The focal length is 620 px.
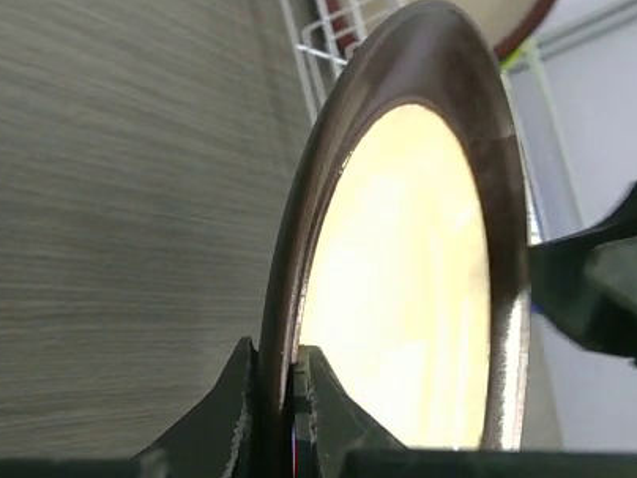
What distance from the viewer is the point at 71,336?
27.4 centimetres

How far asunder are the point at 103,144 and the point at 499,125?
0.198 metres

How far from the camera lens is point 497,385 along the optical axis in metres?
0.253

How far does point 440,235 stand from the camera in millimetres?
220

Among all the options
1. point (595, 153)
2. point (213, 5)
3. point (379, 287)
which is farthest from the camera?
point (595, 153)

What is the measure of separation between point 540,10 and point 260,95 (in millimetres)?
211

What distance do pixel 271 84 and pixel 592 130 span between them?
0.589 m

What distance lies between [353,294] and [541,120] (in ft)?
2.747

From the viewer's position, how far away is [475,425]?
237 millimetres

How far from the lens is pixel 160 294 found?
12.67 inches

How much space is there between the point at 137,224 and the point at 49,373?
0.306 ft

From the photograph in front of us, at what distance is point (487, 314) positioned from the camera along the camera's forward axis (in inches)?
9.95

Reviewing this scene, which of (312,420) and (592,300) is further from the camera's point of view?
(592,300)

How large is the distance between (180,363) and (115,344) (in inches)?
1.59

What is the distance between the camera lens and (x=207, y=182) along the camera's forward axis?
0.375 meters

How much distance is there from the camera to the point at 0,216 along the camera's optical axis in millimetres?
264

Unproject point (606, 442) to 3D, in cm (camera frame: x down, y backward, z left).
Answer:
(26.8, -80.8, -37.8)

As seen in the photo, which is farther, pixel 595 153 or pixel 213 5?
pixel 595 153

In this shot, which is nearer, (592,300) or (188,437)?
(188,437)

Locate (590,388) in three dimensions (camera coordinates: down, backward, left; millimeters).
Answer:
(201, -828, -364)

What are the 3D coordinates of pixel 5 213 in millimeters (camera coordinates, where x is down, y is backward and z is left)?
(-11, -266, 137)

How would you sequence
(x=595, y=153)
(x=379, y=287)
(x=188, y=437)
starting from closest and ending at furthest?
(x=188, y=437) < (x=379, y=287) < (x=595, y=153)

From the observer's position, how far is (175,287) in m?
0.331
